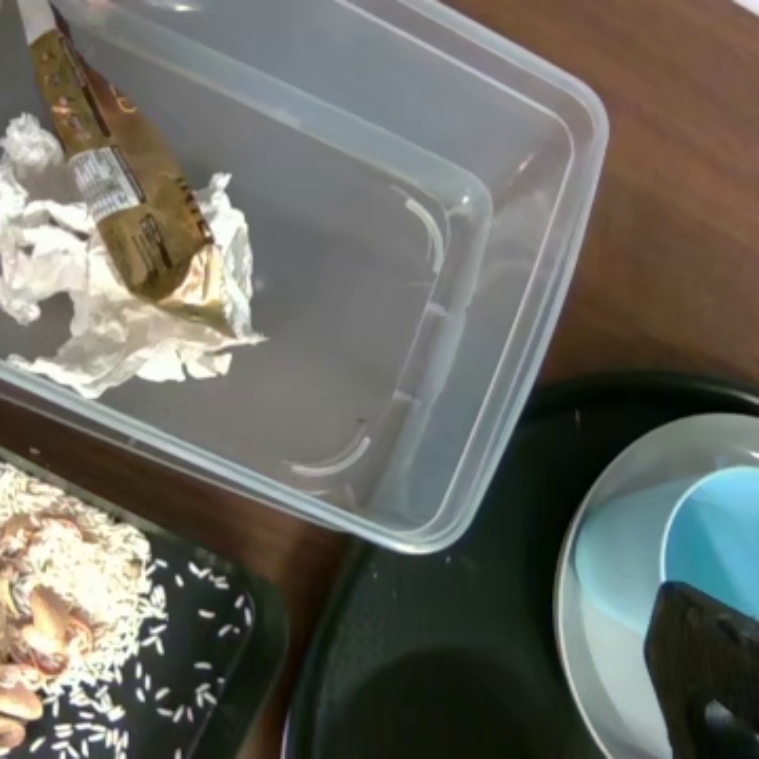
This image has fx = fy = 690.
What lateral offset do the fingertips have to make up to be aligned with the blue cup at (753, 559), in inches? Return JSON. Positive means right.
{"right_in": 7.0}
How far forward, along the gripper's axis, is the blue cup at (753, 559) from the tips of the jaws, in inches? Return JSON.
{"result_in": 5.9}
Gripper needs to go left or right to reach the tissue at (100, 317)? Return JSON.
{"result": "left"}
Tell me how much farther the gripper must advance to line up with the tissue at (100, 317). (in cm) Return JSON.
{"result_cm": 17.8}
